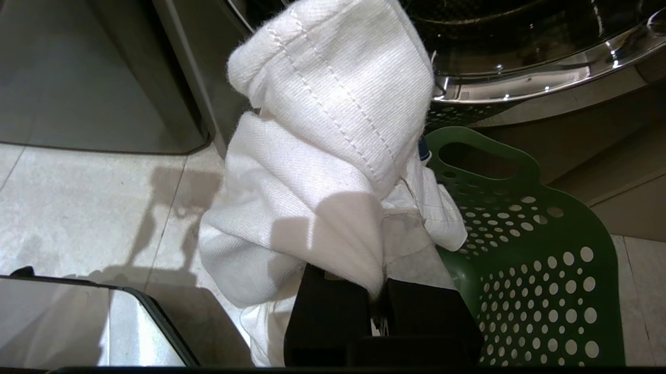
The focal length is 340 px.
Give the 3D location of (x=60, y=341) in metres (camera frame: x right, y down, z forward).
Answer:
(-0.305, 0.175, 0.377)

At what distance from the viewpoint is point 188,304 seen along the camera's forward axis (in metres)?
0.617

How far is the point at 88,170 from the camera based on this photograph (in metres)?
0.702

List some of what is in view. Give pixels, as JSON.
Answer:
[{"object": "white garment", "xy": [322, 155]}]

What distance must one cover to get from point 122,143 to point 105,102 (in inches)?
5.54

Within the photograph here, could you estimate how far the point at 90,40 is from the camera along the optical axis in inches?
17.23

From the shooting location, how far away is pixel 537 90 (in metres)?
0.376

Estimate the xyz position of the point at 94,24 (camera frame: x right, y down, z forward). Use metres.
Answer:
(-0.293, -0.199, 0.416)

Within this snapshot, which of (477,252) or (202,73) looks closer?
(202,73)

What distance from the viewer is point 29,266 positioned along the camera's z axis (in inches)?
23.84

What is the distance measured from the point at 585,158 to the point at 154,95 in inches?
27.51

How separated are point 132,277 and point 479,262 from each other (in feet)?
2.145

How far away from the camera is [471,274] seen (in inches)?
26.24

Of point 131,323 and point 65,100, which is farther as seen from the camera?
point 65,100

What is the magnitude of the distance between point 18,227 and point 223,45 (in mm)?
590

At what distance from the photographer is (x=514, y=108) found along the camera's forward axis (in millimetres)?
401

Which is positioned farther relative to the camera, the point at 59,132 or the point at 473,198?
the point at 59,132

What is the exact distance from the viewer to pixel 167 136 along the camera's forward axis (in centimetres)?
65.3
